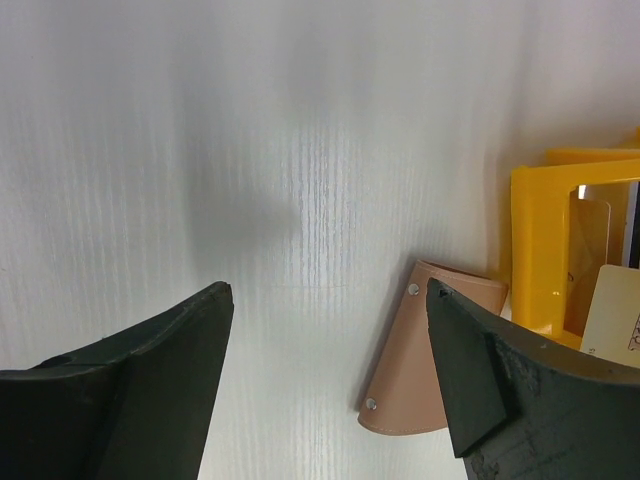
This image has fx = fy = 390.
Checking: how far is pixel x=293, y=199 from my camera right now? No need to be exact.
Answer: 0.19 metres or so.
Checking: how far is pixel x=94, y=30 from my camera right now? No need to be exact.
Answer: 0.14 metres or so.
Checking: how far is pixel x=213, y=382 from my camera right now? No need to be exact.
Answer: 0.13 metres or so.
